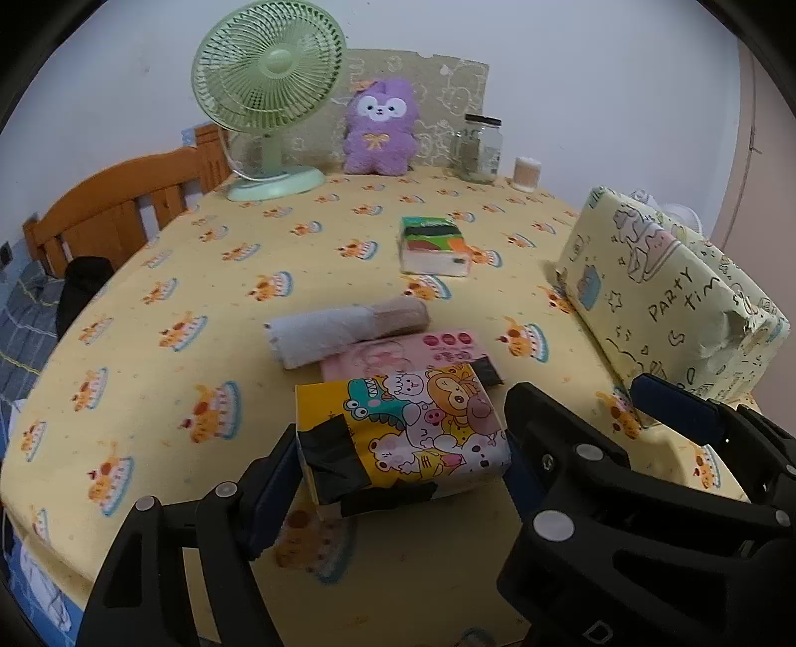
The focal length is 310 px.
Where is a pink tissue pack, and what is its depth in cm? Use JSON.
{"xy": [403, 354], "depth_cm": 15.8}
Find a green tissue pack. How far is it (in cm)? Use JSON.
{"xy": [433, 247], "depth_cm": 22.8}
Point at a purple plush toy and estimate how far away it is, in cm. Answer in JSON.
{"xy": [381, 127], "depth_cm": 44.7}
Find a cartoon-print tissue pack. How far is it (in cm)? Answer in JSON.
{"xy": [403, 428], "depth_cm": 10.2}
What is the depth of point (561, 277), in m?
0.232
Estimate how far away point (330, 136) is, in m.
0.528
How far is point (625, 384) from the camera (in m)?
0.159
